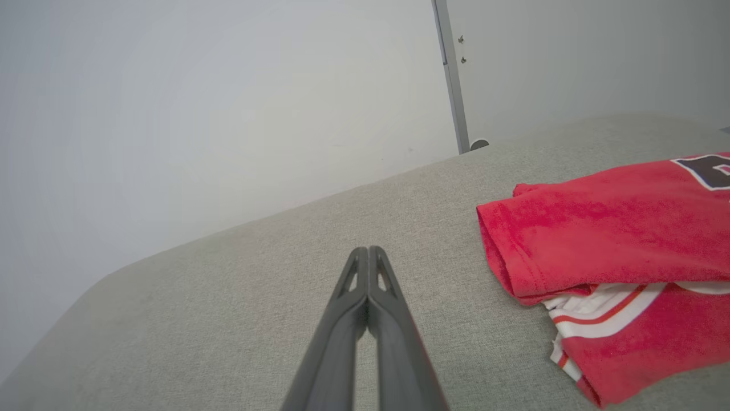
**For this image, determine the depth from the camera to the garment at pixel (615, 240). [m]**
0.187 meters.

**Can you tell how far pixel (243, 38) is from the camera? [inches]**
20.6 inches.

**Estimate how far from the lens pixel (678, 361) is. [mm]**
147 millimeters.

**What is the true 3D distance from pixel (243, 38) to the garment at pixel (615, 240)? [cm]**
61.9 centimeters.

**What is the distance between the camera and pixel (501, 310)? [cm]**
21.2 centimeters.

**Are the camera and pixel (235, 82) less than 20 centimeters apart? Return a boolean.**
False

